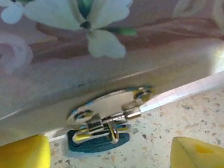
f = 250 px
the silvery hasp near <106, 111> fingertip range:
3.4cm.
